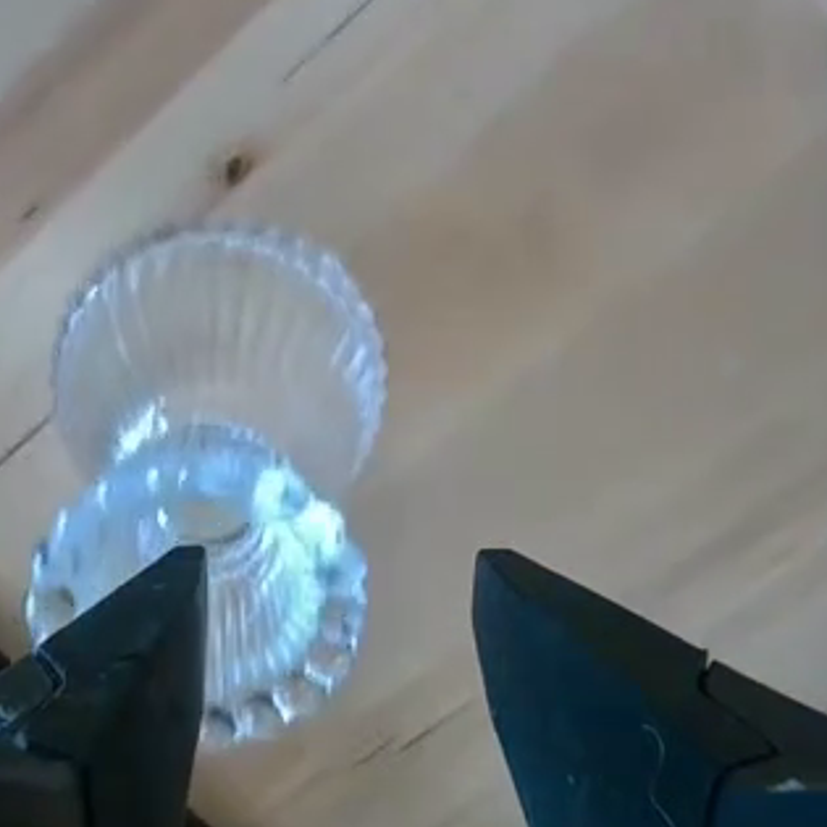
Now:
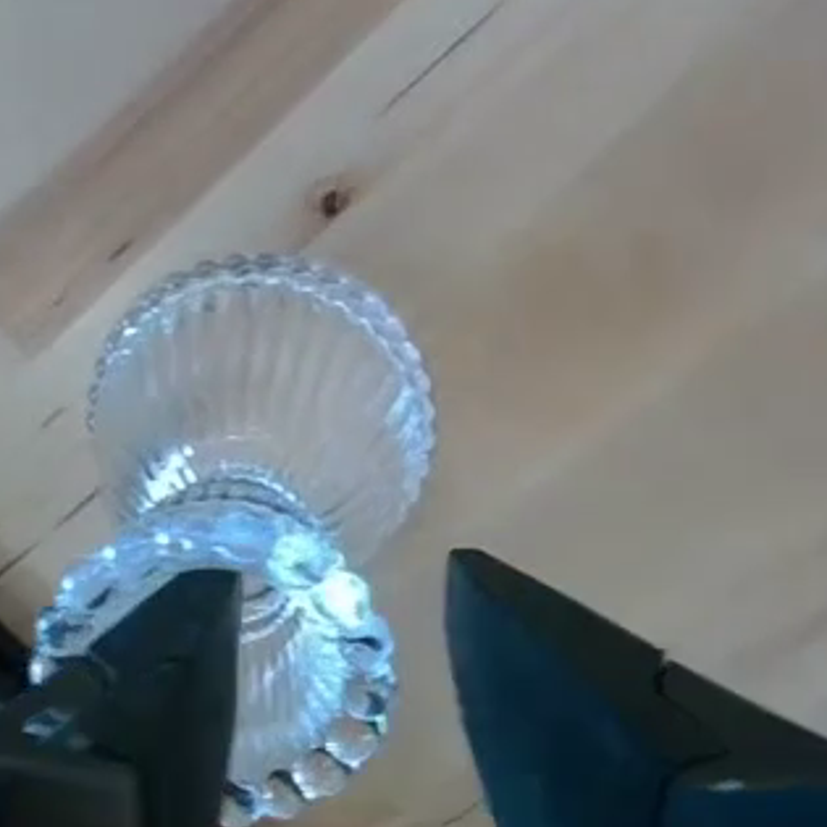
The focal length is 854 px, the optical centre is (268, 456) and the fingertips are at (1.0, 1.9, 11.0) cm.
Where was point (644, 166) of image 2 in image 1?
[527, 141]
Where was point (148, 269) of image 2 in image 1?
[64, 231]
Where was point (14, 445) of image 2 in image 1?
out of view
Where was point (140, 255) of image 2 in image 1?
[49, 218]
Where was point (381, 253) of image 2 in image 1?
[294, 217]
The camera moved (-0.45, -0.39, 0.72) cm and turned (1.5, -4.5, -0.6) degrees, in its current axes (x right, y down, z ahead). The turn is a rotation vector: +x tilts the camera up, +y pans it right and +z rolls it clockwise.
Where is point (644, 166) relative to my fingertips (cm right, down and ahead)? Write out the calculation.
Same point in image 1: (527, 141)
Lens distortion: small
Corrected for the turn = (527, 141) rotated by (-1.5, 4.5, 0.6) degrees = (603, 161)
Disparity in x = 603 - 644 = -41 px
Pixels from centre = 603 - 268 = 335 px
Depth = (focal length * move right - pixels from centre * move ahead) / disparity = (854 * (-0.45) - 335 * 0.72) / (-41) = (-384.3 - 241.2) / (-41) = -625.5 / (-41) = 15.3 cm
Right of the camera = (x - centre x) * depth / focal length = (644 - 268) * 15.3 / 854 = 6.7 cm
Down from the camera = (y - centre y) * depth / focal length = (166 - 456) * 15.3 / 854 = -5.2 cm
From the fingertips = (right, down, depth) - fingertips = (6.7, -5.2, 15.3) - (1.0, 1.9, 11.0) = (5.7, -7.1, 4.3) cm
Between the fingers? no
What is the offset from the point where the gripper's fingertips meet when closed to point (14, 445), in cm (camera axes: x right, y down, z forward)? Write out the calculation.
Same point in image 1: out of view, so can't triangulate
Depth ≈ 17.9 cm
Right of the camera = (x - centre x) * depth / focal length = (14 - 268) * 17.9 / 854 = -5.3 cm
Down from the camera = (y - centre y) * depth / focal length = (445 - 456) * 17.9 / 854 = -0.2 cm
From the fingertips = (right, down, depth) - fingertips = (-5.3, -0.2, 17.9) - (1.0, 1.9, 11.0) = (-6.3, -2.1, 6.9) cm
Between the fingers? no
